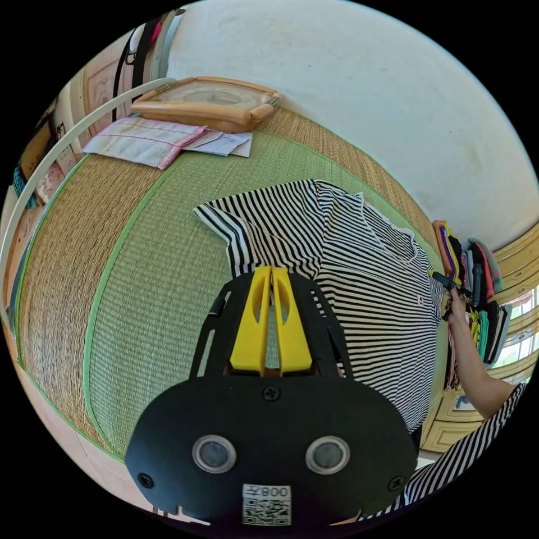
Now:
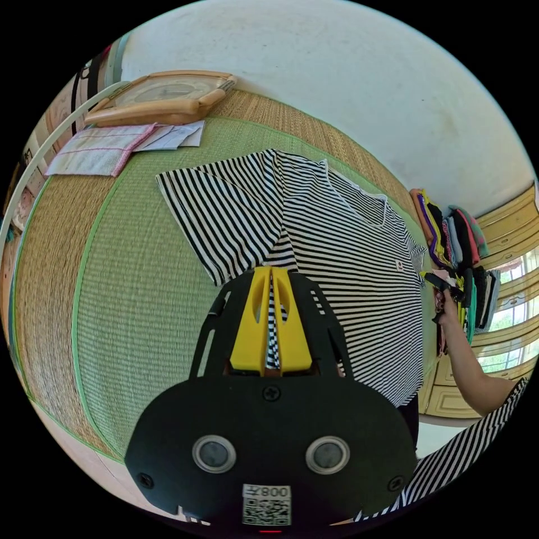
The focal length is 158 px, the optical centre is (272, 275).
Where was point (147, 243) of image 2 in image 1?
[193, 242]
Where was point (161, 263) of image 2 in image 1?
[205, 265]
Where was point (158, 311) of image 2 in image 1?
[193, 313]
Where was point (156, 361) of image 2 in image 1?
[181, 362]
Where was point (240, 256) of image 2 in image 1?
hidden
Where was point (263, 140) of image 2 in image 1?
[306, 161]
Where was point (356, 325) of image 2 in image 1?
[376, 354]
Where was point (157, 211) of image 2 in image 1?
[205, 213]
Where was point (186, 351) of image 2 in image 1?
hidden
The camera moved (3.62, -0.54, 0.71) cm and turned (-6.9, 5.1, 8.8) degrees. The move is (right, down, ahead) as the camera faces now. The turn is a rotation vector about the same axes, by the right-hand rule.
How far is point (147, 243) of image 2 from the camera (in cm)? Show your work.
Match in image 1: (193, 242)
Lens distortion: too large to triangulate
Depth by eye ≈ 16.5 cm
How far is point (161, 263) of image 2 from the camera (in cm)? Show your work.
Match in image 1: (205, 265)
Lens distortion: too large to triangulate
Depth by eye ≈ 16.9 cm
